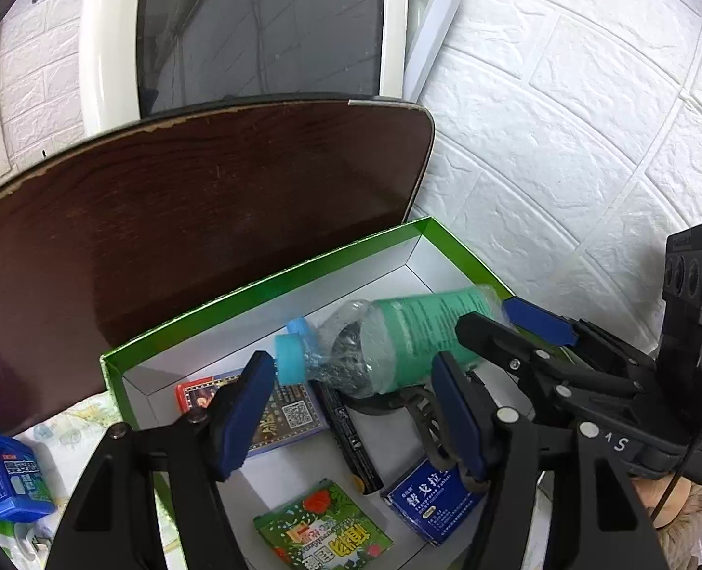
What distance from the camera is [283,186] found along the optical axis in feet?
0.472

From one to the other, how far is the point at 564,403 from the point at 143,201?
0.179m

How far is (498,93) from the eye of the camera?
0.163 meters

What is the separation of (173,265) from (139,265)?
19mm

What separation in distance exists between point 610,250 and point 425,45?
0.666ft

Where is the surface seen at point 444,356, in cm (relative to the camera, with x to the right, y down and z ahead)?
(3.7, 2.8, 10.9)

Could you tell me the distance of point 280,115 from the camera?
0.366ft

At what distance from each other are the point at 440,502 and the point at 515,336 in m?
0.127

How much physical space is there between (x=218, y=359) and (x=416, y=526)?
0.593 feet

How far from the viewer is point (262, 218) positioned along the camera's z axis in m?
0.151

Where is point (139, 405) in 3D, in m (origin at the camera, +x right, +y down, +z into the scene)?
(-0.132, 0.076, 0.138)

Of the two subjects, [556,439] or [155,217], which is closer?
[556,439]

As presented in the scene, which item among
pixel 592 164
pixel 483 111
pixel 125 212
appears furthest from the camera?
pixel 483 111

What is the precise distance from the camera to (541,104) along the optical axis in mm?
143

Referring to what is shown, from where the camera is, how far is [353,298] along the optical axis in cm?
26.3

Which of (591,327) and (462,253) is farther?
(462,253)

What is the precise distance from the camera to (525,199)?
0.187 meters

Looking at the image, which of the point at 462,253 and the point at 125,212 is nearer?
the point at 125,212

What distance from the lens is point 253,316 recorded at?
7.47 inches

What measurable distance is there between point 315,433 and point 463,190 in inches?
8.70

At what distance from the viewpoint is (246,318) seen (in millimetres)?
185

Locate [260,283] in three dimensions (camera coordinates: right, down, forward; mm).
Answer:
(-54, -1, 170)

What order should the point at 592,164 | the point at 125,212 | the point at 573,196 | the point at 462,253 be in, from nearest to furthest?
the point at 125,212 → the point at 592,164 → the point at 573,196 → the point at 462,253
